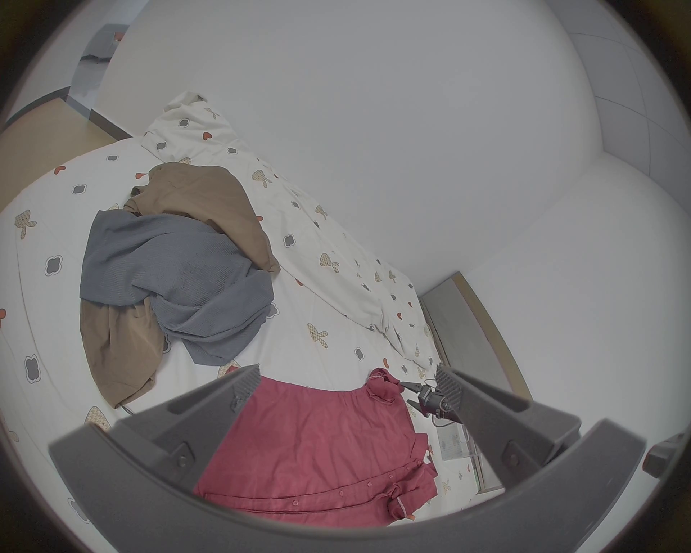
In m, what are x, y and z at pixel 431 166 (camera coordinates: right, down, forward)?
(0.441, -0.569, 0.819)

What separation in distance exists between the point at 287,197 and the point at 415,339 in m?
0.839

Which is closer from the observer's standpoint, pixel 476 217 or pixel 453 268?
pixel 476 217

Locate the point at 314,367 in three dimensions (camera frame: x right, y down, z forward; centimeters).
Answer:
(-7.7, 22.9, 44.2)

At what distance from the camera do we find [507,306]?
1.062 meters

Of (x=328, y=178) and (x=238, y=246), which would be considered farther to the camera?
(x=328, y=178)

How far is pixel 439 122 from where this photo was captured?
25.97 inches

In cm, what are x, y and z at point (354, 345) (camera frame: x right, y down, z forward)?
(3.2, 23.1, 61.4)

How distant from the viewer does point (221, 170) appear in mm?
335

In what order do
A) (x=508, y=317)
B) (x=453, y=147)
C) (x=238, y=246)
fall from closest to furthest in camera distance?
(x=238, y=246)
(x=453, y=147)
(x=508, y=317)

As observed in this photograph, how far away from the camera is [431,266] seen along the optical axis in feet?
4.328

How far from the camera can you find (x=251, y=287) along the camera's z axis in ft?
1.009

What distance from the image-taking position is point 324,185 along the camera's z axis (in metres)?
0.884

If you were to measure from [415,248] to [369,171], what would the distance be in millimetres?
591

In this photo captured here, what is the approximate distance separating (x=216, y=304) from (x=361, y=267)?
71.8 cm

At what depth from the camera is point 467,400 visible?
6.0 centimetres

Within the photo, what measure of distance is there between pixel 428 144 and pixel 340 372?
40.79 inches

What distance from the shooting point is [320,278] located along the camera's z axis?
64.1cm

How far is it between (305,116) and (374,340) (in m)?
1.008

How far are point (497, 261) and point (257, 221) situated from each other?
1678mm

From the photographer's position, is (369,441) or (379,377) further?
(379,377)

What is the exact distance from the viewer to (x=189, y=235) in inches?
9.00

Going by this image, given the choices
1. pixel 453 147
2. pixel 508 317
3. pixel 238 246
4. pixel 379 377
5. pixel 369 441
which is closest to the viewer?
pixel 238 246
